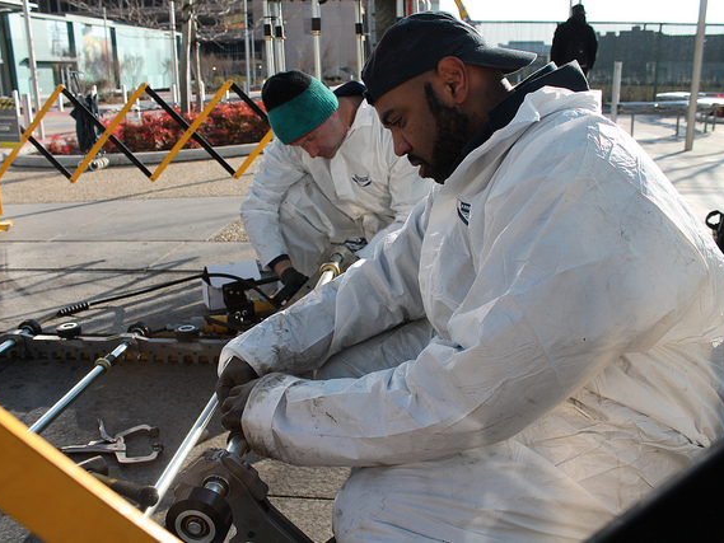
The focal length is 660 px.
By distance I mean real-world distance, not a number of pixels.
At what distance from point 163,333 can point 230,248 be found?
241cm

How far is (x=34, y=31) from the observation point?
36143mm

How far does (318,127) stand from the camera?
3583mm

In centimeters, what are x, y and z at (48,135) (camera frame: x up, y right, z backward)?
(404, -929, -1938)

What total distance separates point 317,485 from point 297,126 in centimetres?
186

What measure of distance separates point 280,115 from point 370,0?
25.9 ft

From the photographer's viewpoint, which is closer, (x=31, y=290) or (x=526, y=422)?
(x=526, y=422)

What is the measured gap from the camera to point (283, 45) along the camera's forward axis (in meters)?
6.53

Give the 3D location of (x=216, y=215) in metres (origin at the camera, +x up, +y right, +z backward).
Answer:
(0.63, -1.62, -7.33)

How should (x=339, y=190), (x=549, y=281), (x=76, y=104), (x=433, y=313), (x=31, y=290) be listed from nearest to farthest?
(x=549, y=281)
(x=433, y=313)
(x=339, y=190)
(x=31, y=290)
(x=76, y=104)

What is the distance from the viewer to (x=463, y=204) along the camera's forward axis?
177 cm

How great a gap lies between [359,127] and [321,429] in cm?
260

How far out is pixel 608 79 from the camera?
69.4 ft

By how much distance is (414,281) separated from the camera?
2308mm

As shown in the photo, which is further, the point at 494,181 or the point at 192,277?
the point at 192,277

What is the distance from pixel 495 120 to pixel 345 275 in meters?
0.88

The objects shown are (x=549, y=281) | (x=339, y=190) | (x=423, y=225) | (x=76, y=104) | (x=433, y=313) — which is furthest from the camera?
(x=76, y=104)

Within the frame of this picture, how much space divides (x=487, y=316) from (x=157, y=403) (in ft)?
7.41

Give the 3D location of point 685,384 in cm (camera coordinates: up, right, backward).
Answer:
(-26, 75, -154)

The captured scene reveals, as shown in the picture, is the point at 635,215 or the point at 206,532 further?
the point at 206,532

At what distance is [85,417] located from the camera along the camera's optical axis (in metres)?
3.06

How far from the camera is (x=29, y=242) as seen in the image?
647 cm

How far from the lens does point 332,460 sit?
5.31 ft
